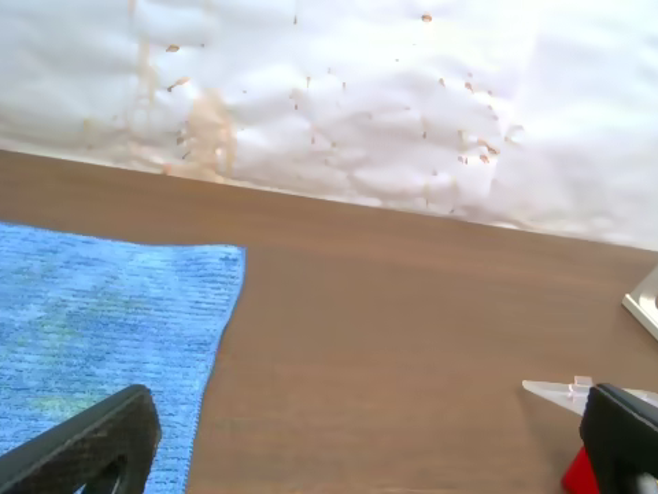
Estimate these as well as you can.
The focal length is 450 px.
Prompt: The surface at (173, 328) vs the white wall at (369, 96): is the first one farther from the camera? Write 1 for yes and 0 for no.
Response: 0

Prompt: Find the depth of the surface at (21, 173). (Unit: cm) Leave out the unit.
Response: 53.5

Prompt: What's the camera's distance to the surface at (492, 362), in cm? Leave out the unit.
Response: 38.0

Prompt: Which lies at the greater depth: the surface at (150, 135) or the surface at (54, 347)?
Response: surface at (150, 135)

Prompt: Is it more than 100 centimetres from the camera to the surface at (595, 173)? Write 1 for yes and 0 for no.
Response: 0

Prompt: Depth estimate for the surface at (214, 155), please. (Unit: cm) Leave out the unit.
Response: 59.4

